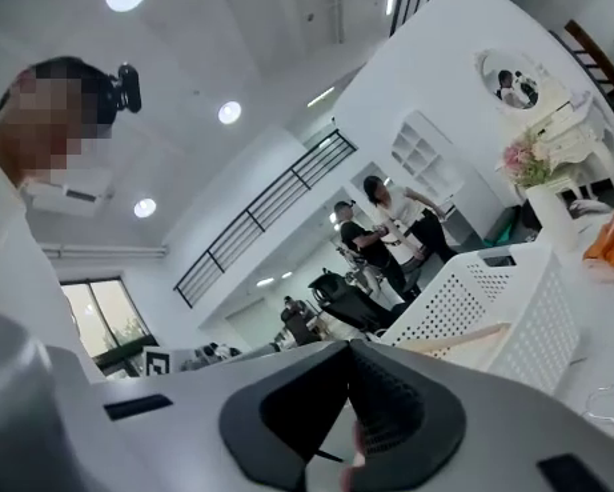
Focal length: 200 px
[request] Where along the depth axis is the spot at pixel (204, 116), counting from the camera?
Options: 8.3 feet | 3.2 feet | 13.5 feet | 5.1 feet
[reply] 13.5 feet
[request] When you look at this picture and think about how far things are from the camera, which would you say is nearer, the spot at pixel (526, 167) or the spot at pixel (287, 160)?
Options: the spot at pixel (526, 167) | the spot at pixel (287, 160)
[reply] the spot at pixel (526, 167)
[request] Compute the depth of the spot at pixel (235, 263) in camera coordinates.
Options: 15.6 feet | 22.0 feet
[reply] 15.6 feet
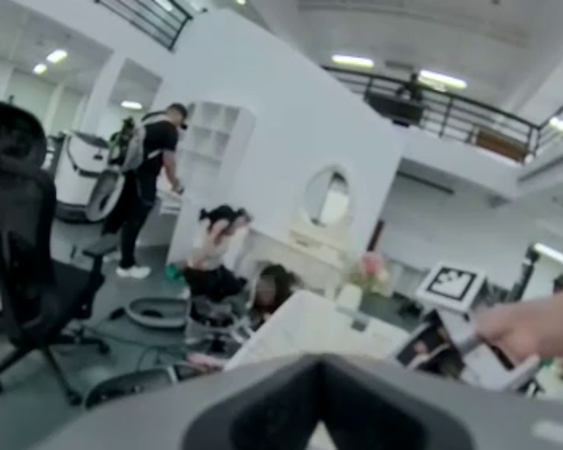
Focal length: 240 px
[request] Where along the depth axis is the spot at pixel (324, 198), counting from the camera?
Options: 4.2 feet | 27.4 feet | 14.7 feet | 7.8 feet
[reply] 7.8 feet
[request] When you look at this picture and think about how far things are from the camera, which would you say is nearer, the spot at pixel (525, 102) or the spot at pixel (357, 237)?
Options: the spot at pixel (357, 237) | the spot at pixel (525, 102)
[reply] the spot at pixel (357, 237)
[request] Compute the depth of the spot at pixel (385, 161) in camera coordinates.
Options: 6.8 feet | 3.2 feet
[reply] 6.8 feet
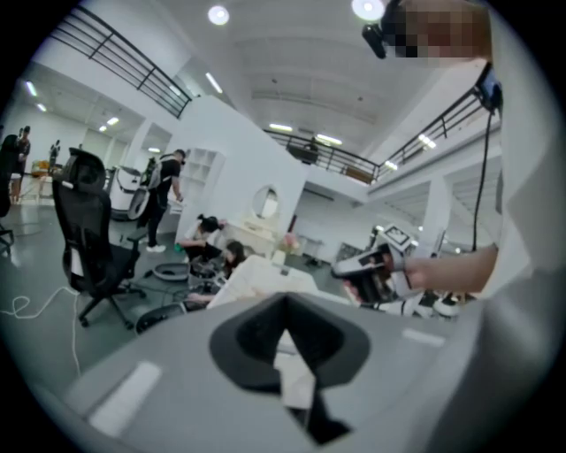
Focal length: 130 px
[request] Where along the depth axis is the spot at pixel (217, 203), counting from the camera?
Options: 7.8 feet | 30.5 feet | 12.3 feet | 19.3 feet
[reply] 7.8 feet
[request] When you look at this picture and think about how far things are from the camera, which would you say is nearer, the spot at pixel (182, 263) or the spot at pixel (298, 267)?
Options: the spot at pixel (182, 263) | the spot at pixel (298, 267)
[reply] the spot at pixel (182, 263)
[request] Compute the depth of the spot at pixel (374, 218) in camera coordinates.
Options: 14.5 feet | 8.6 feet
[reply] 14.5 feet
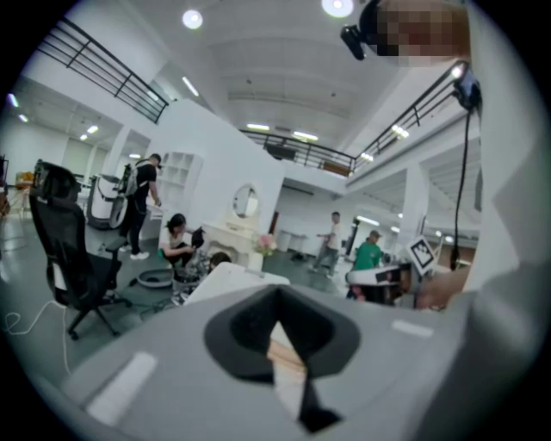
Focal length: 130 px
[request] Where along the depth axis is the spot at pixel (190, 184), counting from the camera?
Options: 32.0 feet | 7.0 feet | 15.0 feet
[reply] 7.0 feet
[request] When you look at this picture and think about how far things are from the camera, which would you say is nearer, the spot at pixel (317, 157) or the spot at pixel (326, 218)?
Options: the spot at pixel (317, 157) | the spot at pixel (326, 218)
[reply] the spot at pixel (317, 157)
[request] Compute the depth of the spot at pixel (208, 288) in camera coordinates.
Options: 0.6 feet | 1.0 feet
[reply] 1.0 feet
